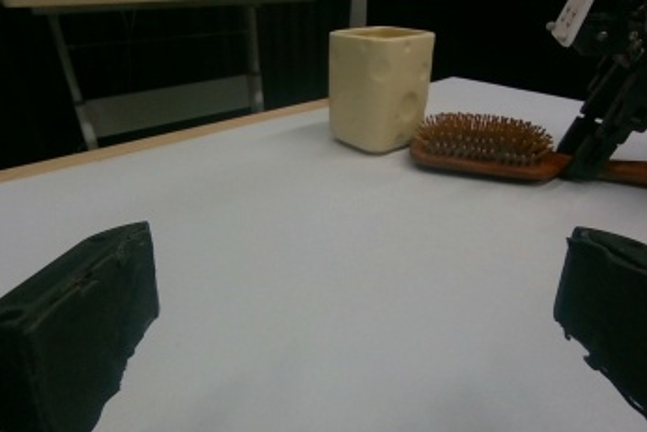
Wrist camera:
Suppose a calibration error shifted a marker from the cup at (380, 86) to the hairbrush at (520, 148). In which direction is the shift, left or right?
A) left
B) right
B

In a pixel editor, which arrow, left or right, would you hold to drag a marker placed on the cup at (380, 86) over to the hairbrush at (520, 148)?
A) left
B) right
B

